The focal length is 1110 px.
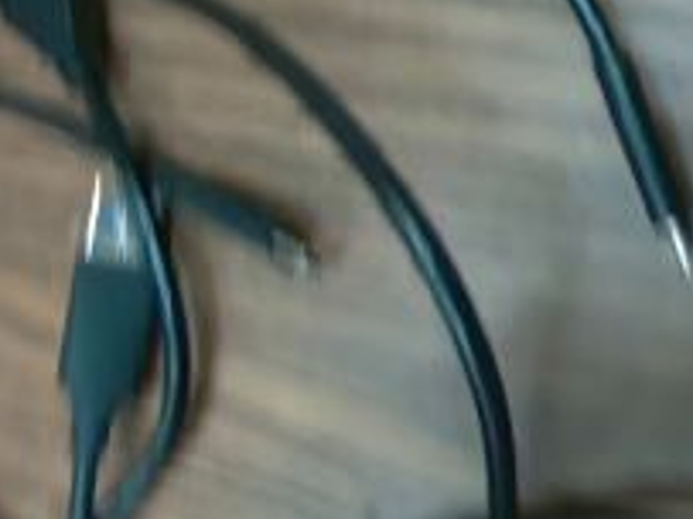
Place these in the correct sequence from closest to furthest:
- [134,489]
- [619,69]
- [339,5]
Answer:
1. [619,69]
2. [339,5]
3. [134,489]

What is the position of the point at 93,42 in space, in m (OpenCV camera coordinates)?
(-0.045, -0.040, 0.215)

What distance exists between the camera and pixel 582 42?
18.4 cm

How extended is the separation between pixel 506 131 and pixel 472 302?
0.030 meters

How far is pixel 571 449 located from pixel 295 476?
5.3 cm

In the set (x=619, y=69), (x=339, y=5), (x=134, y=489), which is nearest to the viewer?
(x=619, y=69)

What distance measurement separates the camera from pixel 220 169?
21.2 cm

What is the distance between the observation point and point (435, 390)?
199 mm

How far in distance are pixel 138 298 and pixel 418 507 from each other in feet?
0.212

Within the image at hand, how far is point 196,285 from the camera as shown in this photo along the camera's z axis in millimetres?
216

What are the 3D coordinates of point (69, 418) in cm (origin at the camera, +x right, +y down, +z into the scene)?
(-5.2, 3.1, 22.9)

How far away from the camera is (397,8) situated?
0.196m

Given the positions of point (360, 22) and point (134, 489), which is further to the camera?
point (134, 489)

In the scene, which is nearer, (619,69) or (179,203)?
(619,69)

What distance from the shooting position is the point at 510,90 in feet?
0.621

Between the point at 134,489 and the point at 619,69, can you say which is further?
the point at 134,489

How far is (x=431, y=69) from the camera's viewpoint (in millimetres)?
195

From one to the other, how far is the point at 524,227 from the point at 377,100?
1.36 inches

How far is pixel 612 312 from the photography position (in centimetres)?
18.5

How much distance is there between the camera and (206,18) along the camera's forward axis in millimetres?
210

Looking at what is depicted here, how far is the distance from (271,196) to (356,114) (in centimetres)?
2.2

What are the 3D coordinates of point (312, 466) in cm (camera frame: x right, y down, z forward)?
(-0.6, 3.8, 21.0)
